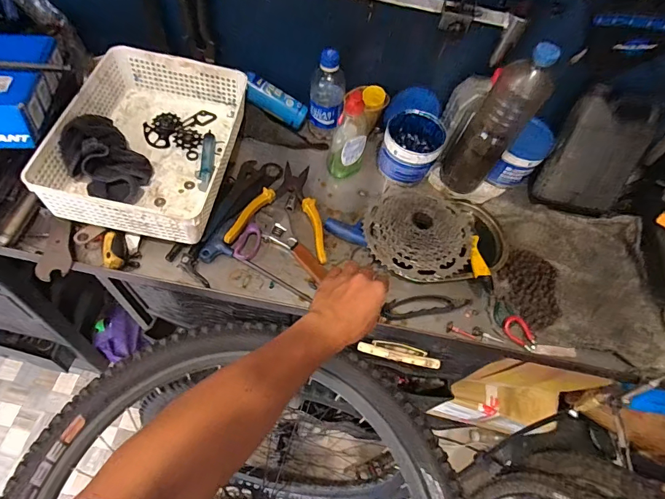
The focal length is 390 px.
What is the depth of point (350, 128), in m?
0.65
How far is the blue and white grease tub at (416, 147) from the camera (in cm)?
69.9
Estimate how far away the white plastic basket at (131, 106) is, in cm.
65.2
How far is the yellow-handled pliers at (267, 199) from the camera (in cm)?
66.0
